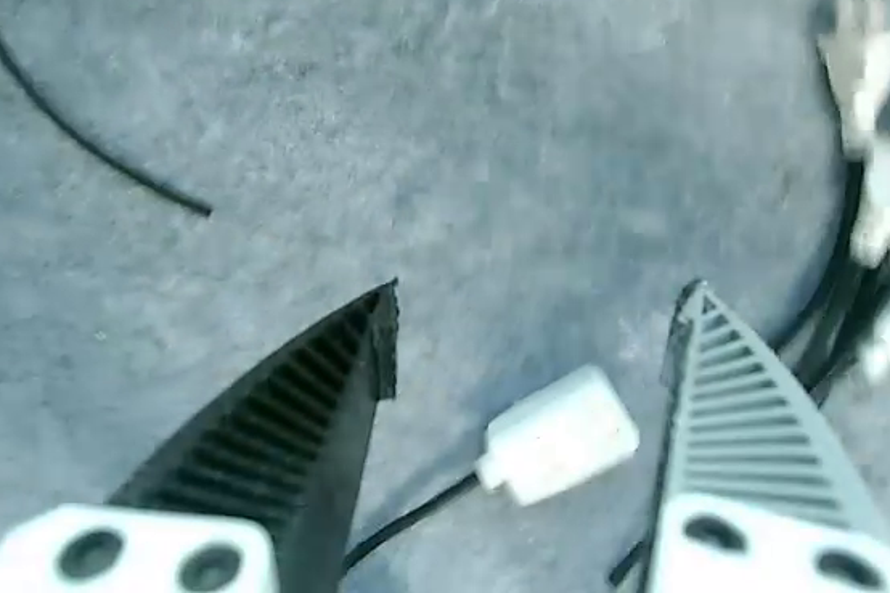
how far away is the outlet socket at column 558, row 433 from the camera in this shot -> 250 millimetres.
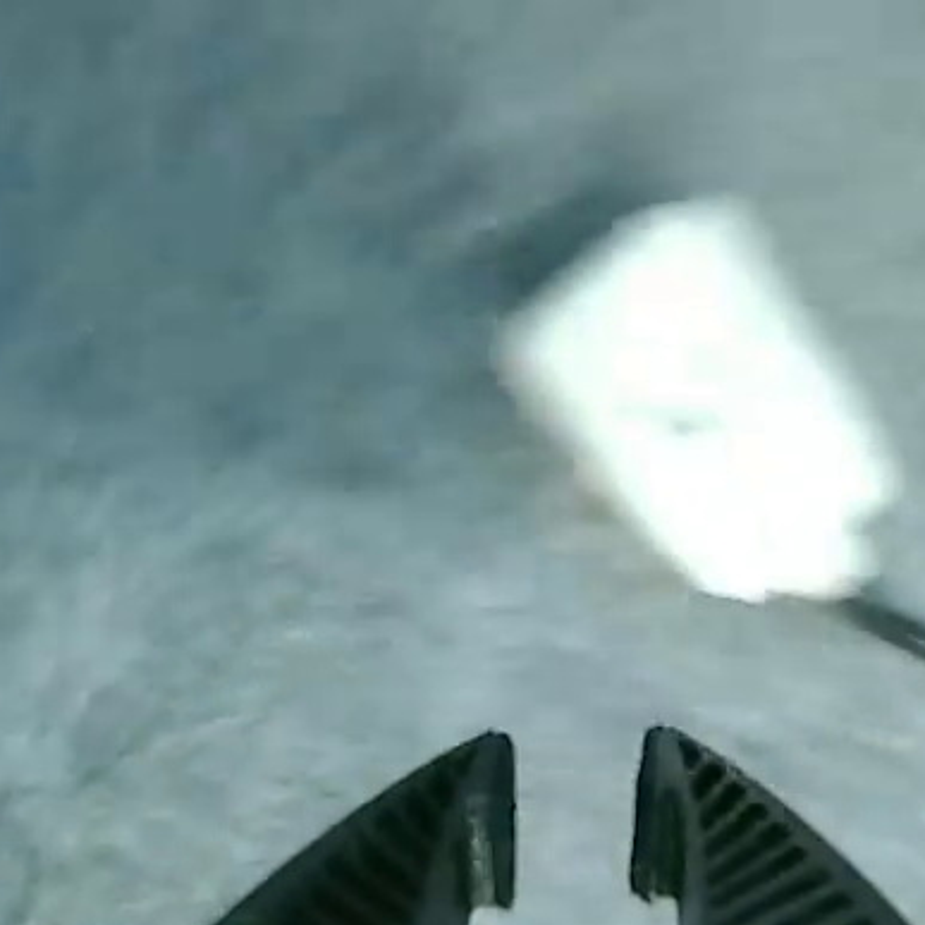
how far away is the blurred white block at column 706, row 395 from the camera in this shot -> 163 millimetres.
